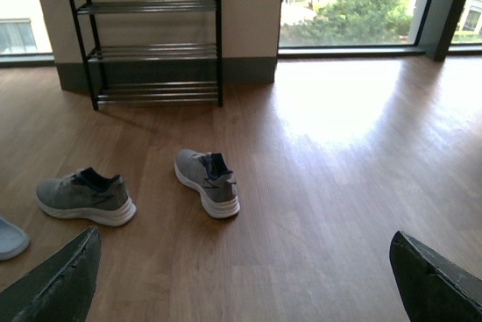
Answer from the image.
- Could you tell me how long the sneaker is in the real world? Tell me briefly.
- 7.8 in end to end.
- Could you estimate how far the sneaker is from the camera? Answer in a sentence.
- I'd estimate 31.3 in.
